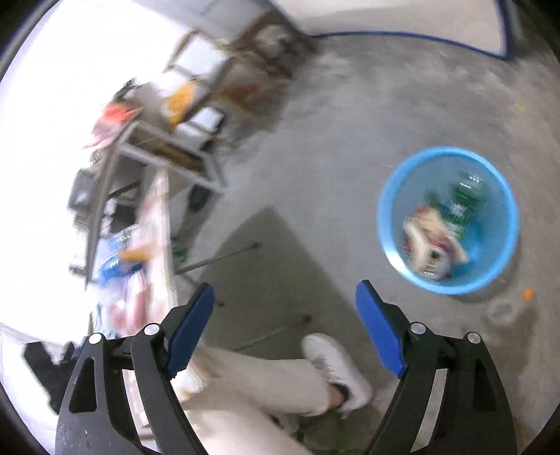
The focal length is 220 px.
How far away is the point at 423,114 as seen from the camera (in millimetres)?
490

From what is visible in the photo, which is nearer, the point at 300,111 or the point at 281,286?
the point at 281,286

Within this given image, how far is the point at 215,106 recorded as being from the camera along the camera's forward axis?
1.34m

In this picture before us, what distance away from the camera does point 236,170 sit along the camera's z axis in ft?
3.66

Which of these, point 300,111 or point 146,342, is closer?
point 146,342

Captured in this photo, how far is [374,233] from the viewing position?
528 mm

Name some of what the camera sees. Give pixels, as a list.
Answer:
- green bottle (462,207)
- blue basket (445,151)
- orange scrap (527,293)
- red can (434,263)

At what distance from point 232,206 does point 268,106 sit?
2.090ft

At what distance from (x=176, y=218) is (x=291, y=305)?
122.0 cm

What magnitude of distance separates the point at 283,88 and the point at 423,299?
1.25m

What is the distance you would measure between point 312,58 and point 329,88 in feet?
1.42

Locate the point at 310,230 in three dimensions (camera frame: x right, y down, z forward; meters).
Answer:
(0.079, 0.000, 0.671)

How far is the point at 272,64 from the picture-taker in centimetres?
101.4

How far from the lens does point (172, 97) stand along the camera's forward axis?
155.1cm

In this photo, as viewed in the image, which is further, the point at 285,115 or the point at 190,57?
the point at 190,57

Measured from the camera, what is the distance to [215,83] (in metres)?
0.80

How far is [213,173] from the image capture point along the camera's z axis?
1.27 metres

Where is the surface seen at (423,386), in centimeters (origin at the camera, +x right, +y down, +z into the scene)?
(4.2, 4.7, 4.1)
